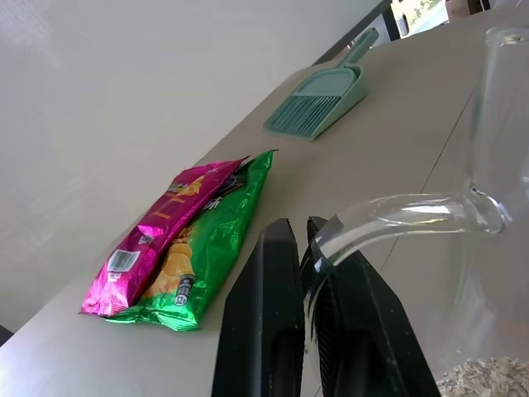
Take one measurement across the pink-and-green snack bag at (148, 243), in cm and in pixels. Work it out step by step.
Actual size ≈ 20.8 cm
Opposite edges: (96, 314), (210, 163)
Size in pixels = sqrt((210 - 96)^2 + (314 - 163)^2) = 189 px
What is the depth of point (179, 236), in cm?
30.5
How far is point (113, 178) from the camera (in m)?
0.586
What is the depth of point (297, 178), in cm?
34.2
